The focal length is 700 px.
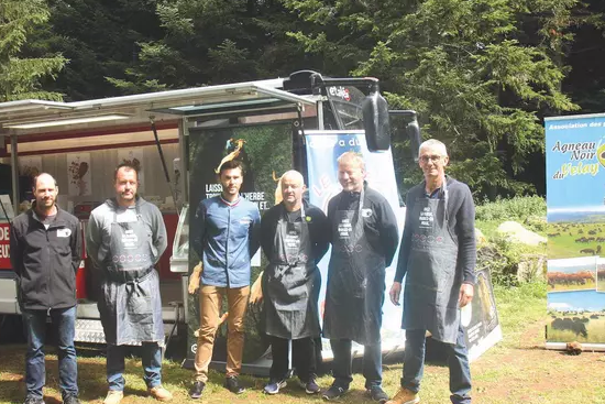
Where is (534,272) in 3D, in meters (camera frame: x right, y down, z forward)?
(3.55, 1.08, 10.96)

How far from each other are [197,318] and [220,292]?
66cm

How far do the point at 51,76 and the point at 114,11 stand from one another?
271 centimetres

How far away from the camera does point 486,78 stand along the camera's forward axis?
683 inches

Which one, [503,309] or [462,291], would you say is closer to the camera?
[462,291]

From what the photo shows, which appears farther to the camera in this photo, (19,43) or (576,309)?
(19,43)

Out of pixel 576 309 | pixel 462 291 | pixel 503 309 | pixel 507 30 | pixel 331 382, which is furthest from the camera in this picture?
pixel 507 30

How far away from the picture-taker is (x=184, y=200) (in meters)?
7.82

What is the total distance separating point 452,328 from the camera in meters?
5.09

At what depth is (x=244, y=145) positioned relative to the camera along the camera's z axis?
6.46m

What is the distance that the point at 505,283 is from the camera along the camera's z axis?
1074cm

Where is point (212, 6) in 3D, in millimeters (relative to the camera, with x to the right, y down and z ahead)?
(-2317, -5043, 18258)

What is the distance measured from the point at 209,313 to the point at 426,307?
6.05 ft

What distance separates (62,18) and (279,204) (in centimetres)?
1777

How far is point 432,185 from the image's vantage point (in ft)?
17.2

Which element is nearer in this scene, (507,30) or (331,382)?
(331,382)

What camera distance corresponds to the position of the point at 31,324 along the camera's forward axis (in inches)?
215

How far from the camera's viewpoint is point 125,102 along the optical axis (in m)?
6.02

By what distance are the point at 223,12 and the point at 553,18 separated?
862 centimetres

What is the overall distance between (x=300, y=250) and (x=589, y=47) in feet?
64.8

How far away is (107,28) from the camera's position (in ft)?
67.8

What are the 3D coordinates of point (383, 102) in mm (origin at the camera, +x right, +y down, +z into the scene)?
(692, -849, 6126)

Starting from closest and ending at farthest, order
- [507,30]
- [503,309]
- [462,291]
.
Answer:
1. [462,291]
2. [503,309]
3. [507,30]
